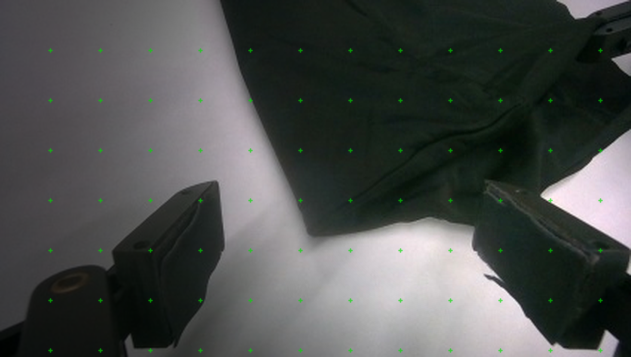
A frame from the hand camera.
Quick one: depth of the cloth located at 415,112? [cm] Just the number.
18.2

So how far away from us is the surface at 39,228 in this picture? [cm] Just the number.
11.3

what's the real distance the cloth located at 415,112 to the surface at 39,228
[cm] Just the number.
17.8

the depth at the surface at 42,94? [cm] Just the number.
13.5

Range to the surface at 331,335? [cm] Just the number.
12.2

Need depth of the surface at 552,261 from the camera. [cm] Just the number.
6.8

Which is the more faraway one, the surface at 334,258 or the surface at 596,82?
surface at 596,82

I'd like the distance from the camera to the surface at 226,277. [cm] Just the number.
12.1

